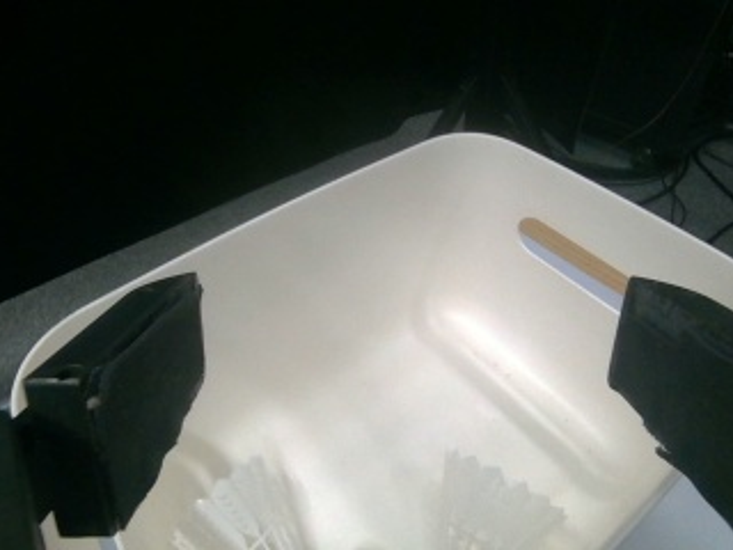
Point (365, 441) vs point (40, 271): is the first one nearer the camera? yes
So which is further, point (159, 101) or point (454, 450)? point (159, 101)
Hey, which is nearer the camera, point (285, 42) or point (589, 477)? point (589, 477)
Estimate how far from the lens point (422, 521) is. approx. 10.9in
